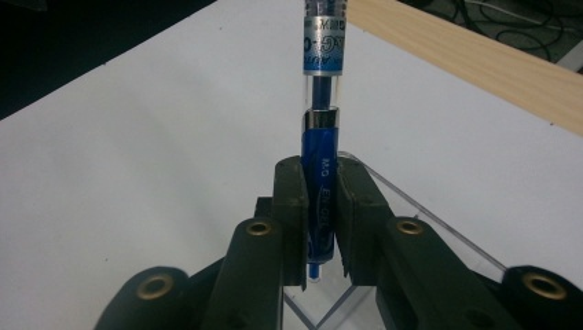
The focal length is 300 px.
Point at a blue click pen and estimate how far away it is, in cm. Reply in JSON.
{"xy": [325, 21], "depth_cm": 8.1}
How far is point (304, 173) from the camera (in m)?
0.098
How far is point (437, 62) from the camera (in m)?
0.314
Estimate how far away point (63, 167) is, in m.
0.278
